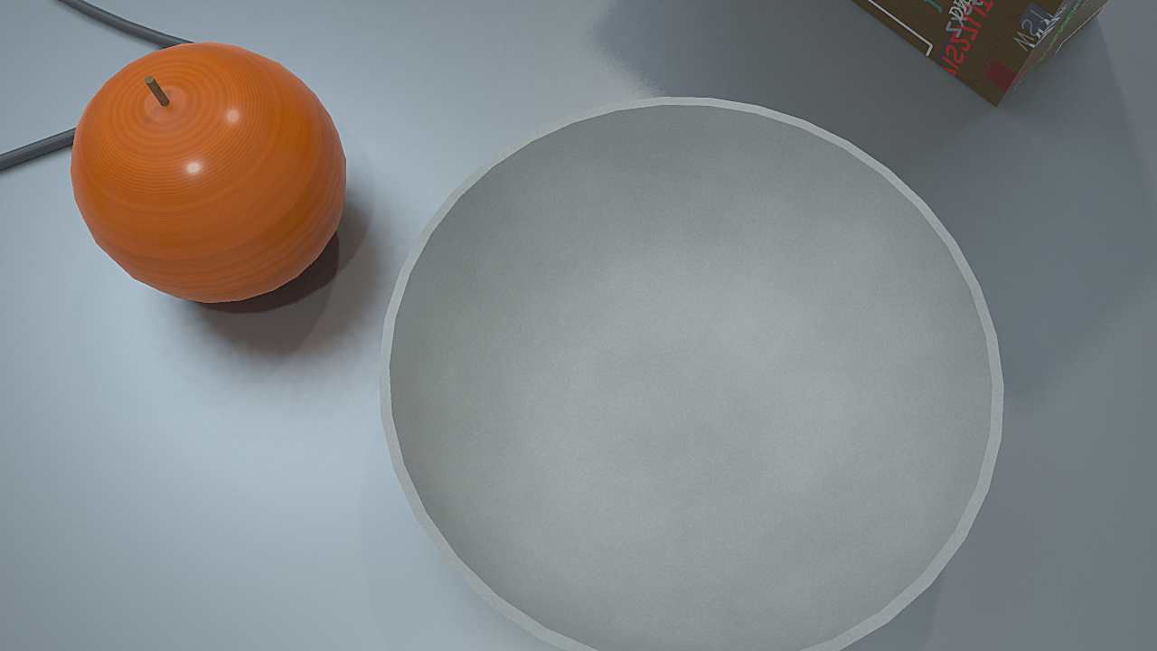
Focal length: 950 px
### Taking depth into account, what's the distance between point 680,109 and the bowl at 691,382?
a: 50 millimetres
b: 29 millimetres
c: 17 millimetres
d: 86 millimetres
d

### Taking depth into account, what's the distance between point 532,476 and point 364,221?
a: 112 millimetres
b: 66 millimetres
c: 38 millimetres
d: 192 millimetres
a

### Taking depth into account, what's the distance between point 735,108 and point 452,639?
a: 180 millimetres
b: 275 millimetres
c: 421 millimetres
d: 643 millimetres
a

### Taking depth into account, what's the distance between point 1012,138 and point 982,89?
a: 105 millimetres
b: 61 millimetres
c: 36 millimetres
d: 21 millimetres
d

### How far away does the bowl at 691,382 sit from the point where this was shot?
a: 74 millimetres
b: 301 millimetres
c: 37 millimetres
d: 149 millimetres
b

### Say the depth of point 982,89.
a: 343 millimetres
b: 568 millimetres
a

